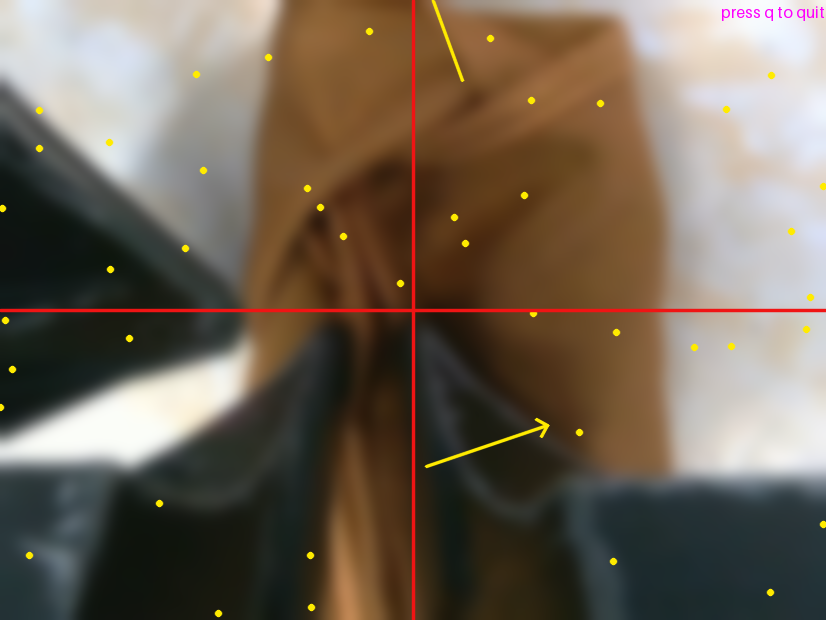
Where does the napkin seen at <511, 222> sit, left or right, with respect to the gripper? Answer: In the photo, the napkin seen at <511, 222> is found to the right of the gripper.
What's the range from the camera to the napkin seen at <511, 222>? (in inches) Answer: Relative to the camera, the napkin seen at <511, 222> sits at a depth of 5.1 inches.
